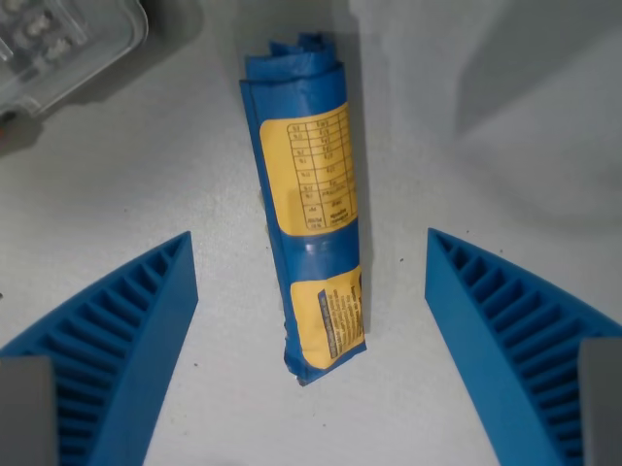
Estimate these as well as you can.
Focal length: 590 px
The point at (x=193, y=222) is 0in above the tabletop.
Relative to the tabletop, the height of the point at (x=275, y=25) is 0in.
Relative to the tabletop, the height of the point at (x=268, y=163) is 1in.
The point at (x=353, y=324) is 1in above the tabletop.
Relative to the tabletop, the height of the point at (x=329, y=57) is 1in.
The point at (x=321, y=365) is 1in above the tabletop.
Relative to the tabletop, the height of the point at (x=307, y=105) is 1in.
